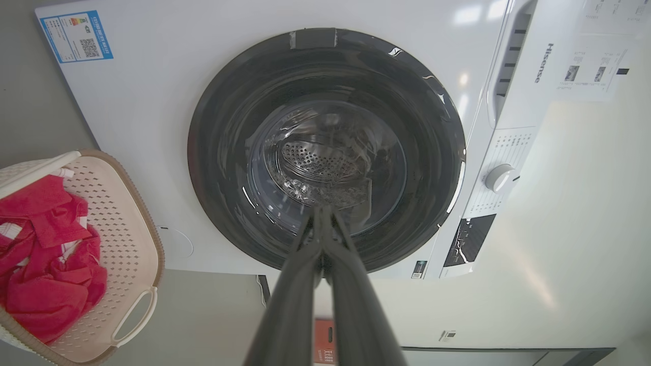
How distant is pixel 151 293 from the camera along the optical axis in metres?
0.496

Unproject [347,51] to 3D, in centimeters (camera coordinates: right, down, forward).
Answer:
(3.5, -21.9, 38.7)

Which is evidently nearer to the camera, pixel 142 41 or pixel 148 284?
pixel 142 41

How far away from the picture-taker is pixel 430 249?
0.660 meters

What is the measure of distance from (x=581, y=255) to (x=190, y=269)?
4.224 feet

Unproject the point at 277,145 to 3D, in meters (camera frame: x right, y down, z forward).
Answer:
(-0.101, -0.101, 0.534)

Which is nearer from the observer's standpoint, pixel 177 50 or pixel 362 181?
pixel 177 50

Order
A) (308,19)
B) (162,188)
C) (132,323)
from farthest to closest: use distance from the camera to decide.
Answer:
(162,188), (132,323), (308,19)

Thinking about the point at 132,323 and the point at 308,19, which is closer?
the point at 308,19

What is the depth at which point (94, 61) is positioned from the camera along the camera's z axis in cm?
44.2

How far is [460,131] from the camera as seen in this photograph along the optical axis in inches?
18.62

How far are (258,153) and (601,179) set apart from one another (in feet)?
3.067

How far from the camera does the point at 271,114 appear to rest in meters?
0.472

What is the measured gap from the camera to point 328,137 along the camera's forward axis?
52.0 centimetres

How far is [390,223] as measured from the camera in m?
0.556

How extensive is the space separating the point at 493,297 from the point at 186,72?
4.097 ft

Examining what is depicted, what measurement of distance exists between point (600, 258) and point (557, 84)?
31.65 inches

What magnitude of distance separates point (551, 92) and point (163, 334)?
120.5cm

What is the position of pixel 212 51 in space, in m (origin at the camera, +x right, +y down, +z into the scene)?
(-0.194, -0.242, 0.421)

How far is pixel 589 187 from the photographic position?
2.211 ft

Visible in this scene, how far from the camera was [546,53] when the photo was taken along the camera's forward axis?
41.9 centimetres

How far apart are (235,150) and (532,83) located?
0.574 meters

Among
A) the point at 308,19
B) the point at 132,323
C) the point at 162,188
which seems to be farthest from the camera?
the point at 162,188
